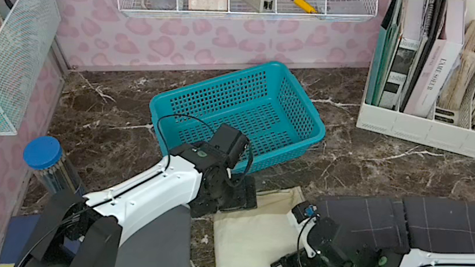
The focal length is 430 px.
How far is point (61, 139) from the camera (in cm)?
108.8
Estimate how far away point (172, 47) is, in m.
1.223
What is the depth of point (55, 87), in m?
1.250
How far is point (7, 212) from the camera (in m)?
1.001
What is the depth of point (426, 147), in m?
1.057
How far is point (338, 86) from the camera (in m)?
1.188
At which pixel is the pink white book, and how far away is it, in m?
(427, 91), 1.010 m
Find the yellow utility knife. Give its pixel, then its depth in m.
(304, 6), 0.988 m
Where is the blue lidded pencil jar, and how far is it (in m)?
(43, 156), 0.808 m
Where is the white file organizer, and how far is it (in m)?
(450, 66), 0.948 m
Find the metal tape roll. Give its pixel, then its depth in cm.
(163, 0), 98.2 cm
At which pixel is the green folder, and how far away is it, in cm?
(387, 40), 89.3 cm
